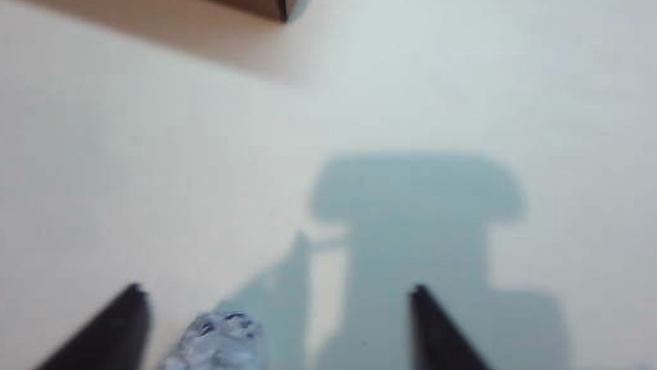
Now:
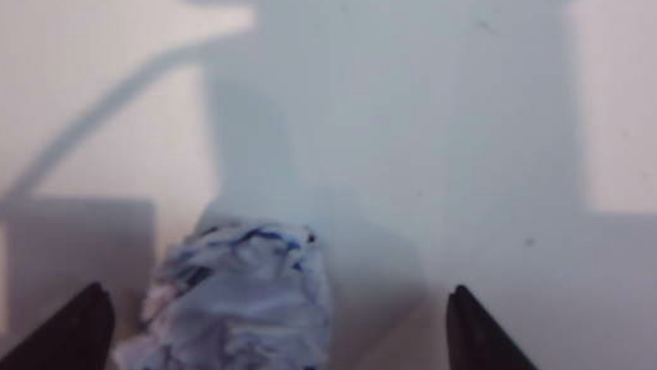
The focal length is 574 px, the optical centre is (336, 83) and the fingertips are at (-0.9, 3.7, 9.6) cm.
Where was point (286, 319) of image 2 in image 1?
[242, 355]
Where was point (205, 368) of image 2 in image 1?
out of view
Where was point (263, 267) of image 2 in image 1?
[236, 330]
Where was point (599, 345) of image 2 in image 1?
out of view
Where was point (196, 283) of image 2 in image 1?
[207, 332]
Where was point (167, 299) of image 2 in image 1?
[192, 341]
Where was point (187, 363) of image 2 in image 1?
out of view
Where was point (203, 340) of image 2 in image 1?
[205, 362]
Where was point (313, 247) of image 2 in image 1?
[259, 326]
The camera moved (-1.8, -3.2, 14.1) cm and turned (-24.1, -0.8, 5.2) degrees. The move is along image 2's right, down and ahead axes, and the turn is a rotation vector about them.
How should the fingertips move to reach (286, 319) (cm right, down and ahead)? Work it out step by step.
Same point in image 1: (242, 355)
Lens distortion: small
With the camera's turn undone = (242, 355) rotated by (24.1, 0.8, -5.2) degrees = (271, 102)
Parallax in y = 102 − 319 = -217 px
Pixels from centre = 102 − 83 = 19 px
Depth = (focal length × move down − pixels from centre × move ahead) / parallax = (574 × (-3.2) − 19 × 14.1) / (-217) = (-1836.8 − 267.9) / (-217) = -2104.7 / (-217) = 9.7 cm
Right of the camera = (x − centre x) × depth / focal length = (286 − 336) × 9.7 / 574 = -0.8 cm
Down from the camera = (y − centre y) × depth / focal length = (319 − 83) × 9.7 / 574 = 4.0 cm
Offset = (right, down, depth) − fingertips = (-0.8, 4.0, 9.7) − (-0.9, 3.7, 9.6) = (0.1, 0.3, 0.1) cm
Would the fingertips close on that exact spot? yes
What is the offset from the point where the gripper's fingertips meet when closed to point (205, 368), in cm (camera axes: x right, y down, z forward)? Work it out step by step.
Same point in image 1: out of view, so can't triangulate
Depth by eye ≈ 9.3 cm
Right of the camera = (x − centre x) × depth / focal length = (205 − 336) × 9.3 / 574 = -2.1 cm
Down from the camera = (y − centre y) × depth / focal length = (368 − 83) × 9.3 / 574 = 4.6 cm
Offset = (right, down, depth) − fingertips = (-2.1, 4.6, 9.3) − (-0.9, 3.7, 9.6) = (-1.2, 0.9, -0.3) cm
Would the fingertips close on that exact spot? yes
